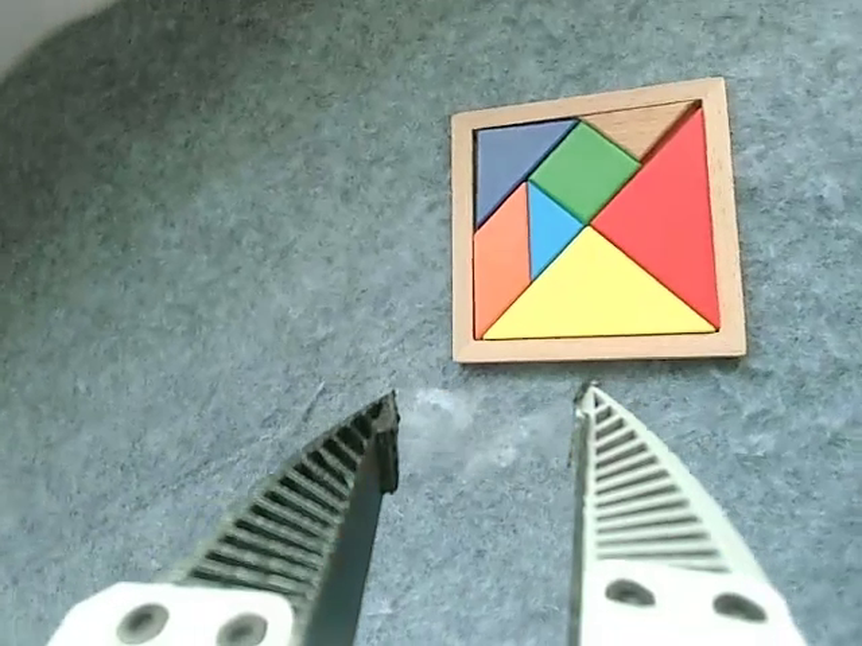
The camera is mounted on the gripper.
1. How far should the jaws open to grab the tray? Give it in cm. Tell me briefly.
Width-wise, the tray comes in at 11.9 cm.
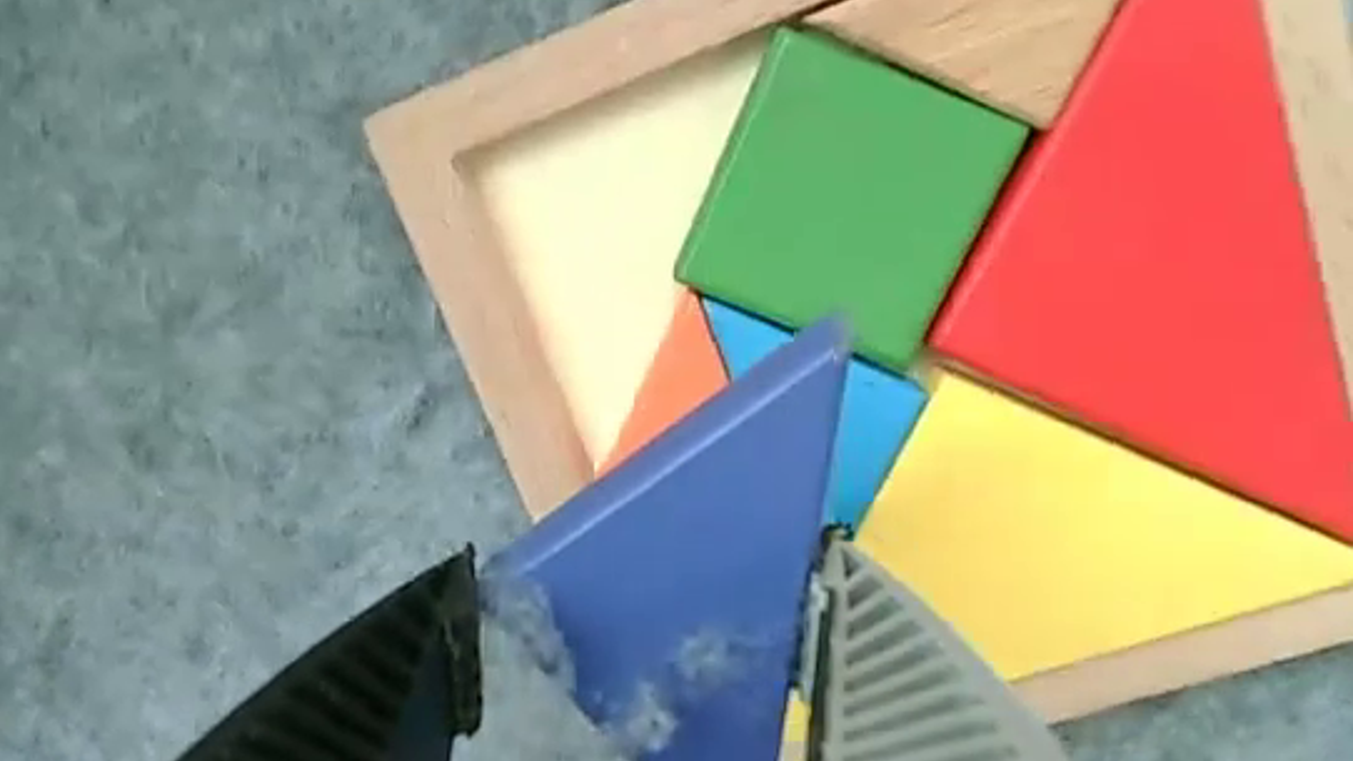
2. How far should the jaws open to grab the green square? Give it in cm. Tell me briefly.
Width-wise, the green square comes in at 3.4 cm.
